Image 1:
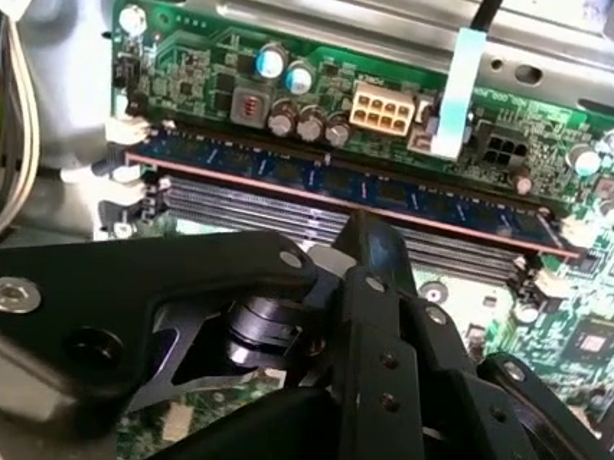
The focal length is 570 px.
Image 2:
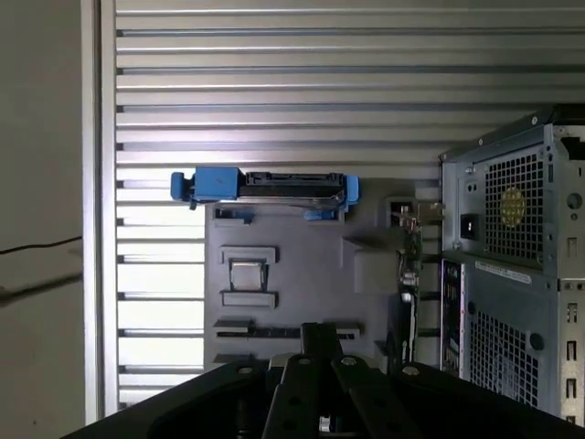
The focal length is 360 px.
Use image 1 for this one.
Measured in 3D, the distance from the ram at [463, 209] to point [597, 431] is 5.3 in.
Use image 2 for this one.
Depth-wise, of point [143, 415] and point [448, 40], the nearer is point [143, 415].
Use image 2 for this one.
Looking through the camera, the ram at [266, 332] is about 14.5 in away.
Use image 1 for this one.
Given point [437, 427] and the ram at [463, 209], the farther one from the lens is the ram at [463, 209].
